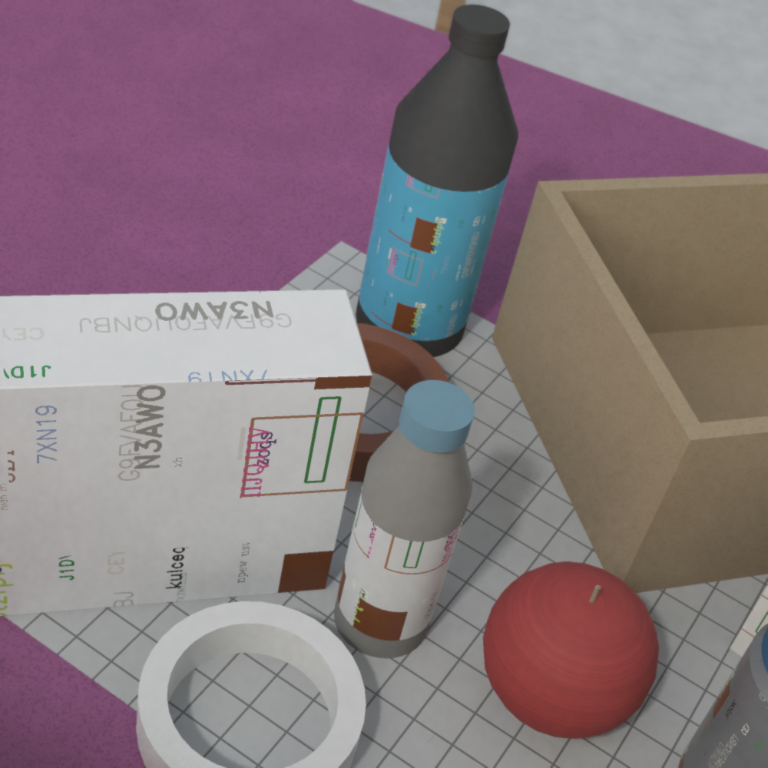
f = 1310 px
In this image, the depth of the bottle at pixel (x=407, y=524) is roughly 565 mm.
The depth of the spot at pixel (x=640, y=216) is 765 mm.
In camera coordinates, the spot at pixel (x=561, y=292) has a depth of 720 mm.
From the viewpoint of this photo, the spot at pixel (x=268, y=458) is 578 mm away.
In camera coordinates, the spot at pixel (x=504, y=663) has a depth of 587 mm.
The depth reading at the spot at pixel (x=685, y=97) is 2667 mm.
